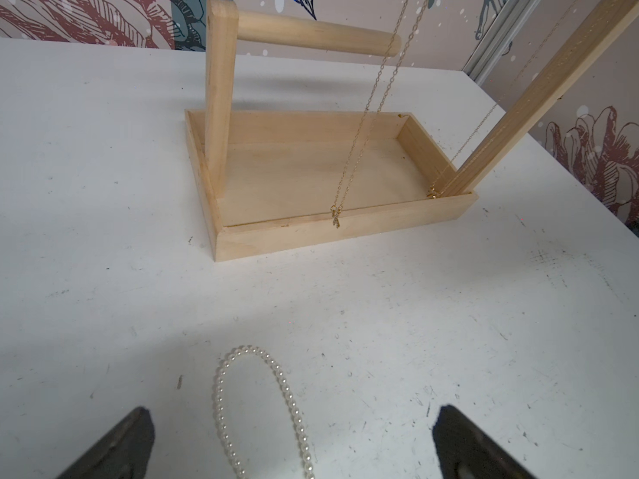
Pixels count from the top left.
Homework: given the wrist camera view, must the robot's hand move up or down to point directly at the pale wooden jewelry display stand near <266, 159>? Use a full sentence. In the wrist camera frame, the gripper points at the pale wooden jewelry display stand by going up.
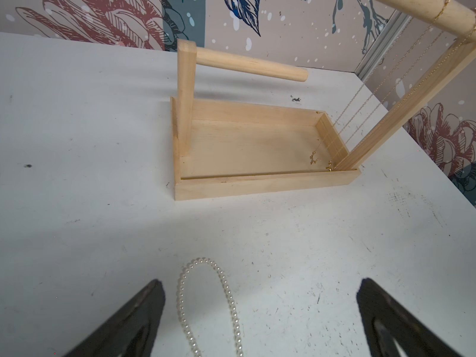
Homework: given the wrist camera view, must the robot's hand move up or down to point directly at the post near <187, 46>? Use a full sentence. In the wrist camera frame, the gripper points at the post near <187, 46> by going up.
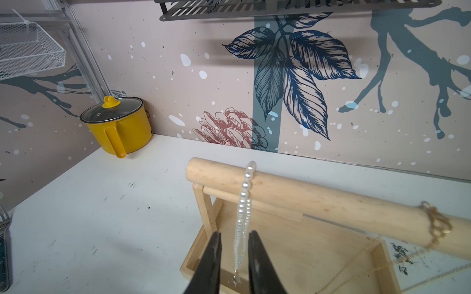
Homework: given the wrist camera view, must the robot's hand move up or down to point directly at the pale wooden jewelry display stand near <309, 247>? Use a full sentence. In the wrist camera frame, the gripper points at the pale wooden jewelry display stand by going down.
